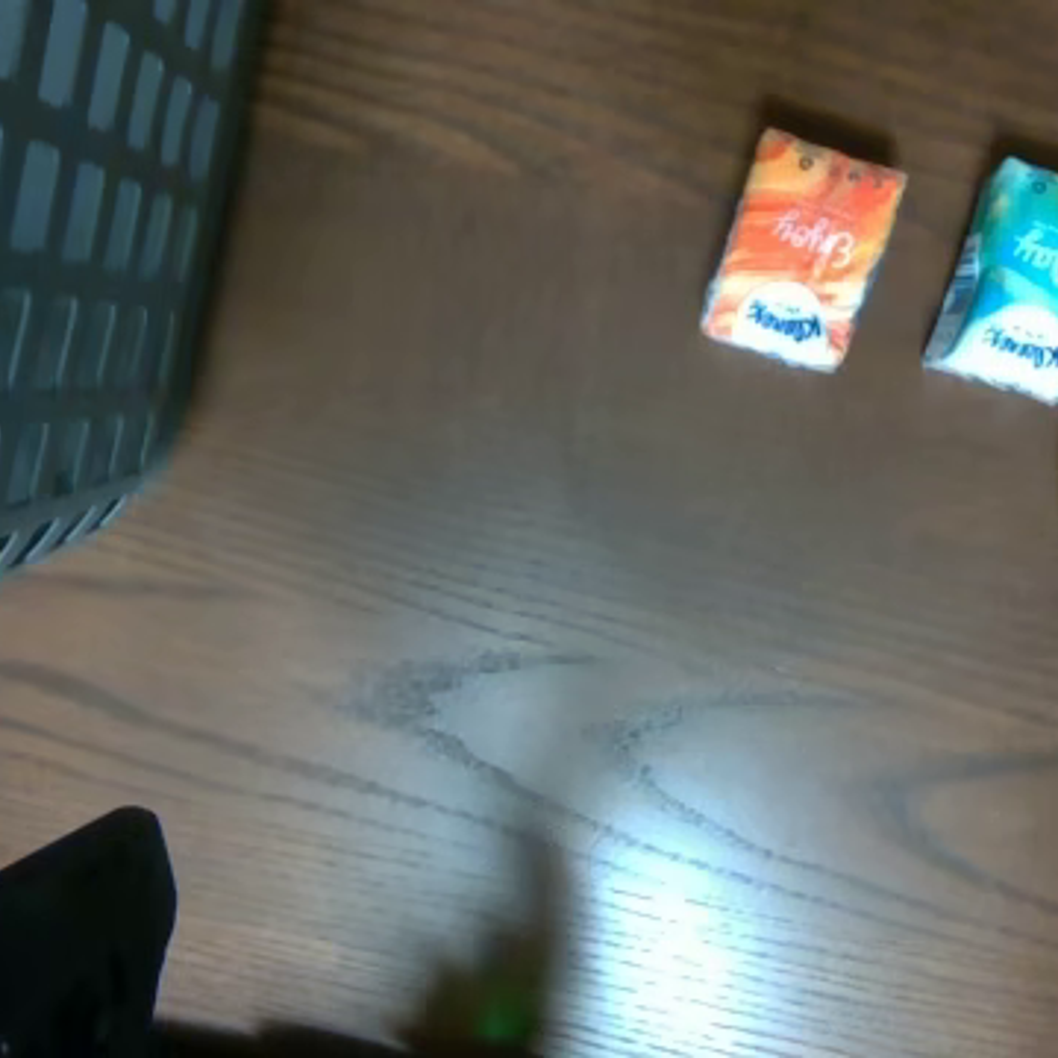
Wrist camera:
the orange packet near x=821, y=201_width:
2.0 inches
range to the orange packet near x=821, y=201:
12.9 inches
